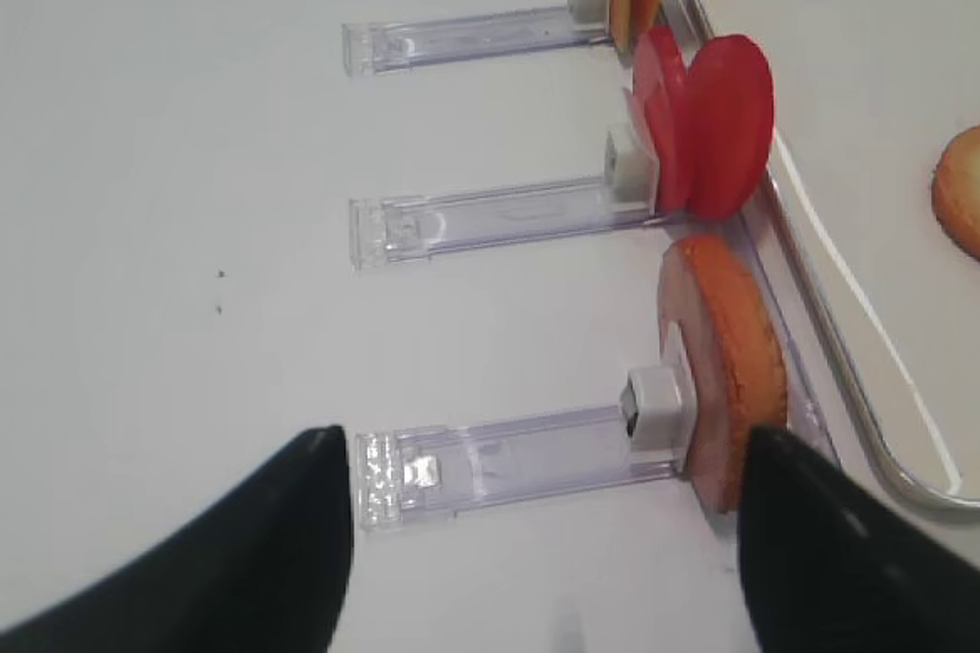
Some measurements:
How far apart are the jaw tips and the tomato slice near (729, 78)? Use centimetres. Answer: 27.5 centimetres
